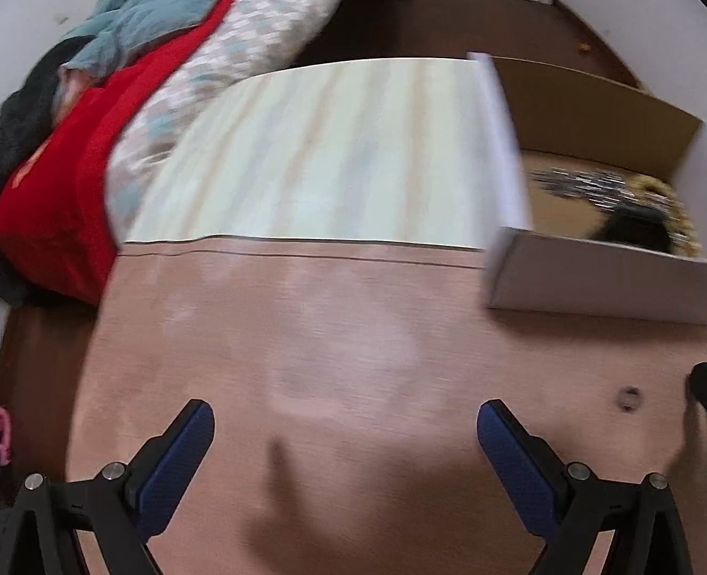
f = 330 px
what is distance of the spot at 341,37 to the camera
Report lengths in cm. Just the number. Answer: 118.6
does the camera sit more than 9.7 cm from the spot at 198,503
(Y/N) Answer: Y
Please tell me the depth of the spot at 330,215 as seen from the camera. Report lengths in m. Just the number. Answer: 0.195
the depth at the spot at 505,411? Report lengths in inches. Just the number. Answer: 3.8
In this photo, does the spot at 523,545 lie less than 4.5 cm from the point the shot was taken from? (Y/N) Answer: N
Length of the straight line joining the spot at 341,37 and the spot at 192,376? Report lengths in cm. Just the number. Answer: 158.3
